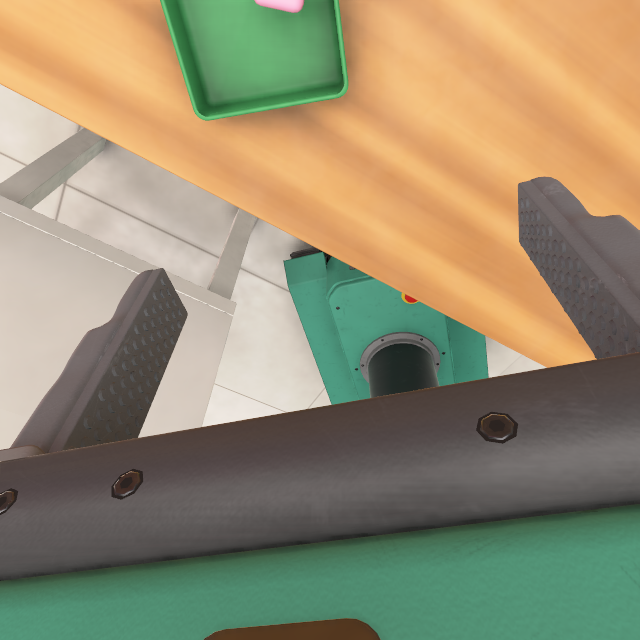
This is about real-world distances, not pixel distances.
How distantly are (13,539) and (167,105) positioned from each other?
327 millimetres

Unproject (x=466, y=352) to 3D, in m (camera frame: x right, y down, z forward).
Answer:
(0.399, 0.089, 1.295)

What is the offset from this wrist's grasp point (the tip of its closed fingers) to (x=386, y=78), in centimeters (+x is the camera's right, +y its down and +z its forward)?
(3.9, -14.0, 16.6)

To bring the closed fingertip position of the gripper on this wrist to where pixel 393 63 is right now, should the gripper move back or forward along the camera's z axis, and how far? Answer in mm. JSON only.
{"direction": "forward", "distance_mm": 160}

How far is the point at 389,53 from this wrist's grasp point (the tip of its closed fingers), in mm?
222

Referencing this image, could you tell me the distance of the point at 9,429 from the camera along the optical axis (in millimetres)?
494

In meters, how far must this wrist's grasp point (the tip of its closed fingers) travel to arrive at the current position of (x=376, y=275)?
0.262

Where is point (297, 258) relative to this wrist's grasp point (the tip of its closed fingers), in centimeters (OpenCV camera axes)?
(-6.1, -13.2, 102.9)

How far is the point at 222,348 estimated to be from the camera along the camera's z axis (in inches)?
29.25

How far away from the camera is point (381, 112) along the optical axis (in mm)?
330

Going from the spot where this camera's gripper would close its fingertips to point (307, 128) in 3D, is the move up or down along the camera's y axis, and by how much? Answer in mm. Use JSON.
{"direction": "up", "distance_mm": 115}

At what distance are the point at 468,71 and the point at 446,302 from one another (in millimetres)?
186

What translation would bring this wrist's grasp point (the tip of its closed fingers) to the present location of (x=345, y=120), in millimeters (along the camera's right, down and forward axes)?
(13, -119, 182)

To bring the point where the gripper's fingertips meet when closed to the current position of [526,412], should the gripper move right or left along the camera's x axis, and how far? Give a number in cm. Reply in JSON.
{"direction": "right", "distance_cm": 2.0}

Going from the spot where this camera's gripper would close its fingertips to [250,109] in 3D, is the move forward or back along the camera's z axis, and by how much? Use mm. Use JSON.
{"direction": "forward", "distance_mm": 151}

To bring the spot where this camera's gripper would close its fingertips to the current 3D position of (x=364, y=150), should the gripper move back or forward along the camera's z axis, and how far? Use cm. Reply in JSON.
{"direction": "forward", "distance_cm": 19.4}

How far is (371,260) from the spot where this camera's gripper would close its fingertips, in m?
0.254

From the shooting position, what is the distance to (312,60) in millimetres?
309

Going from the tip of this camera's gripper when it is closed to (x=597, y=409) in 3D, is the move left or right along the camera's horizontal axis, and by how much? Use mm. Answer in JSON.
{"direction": "right", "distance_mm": 28}

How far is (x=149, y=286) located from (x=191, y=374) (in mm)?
550
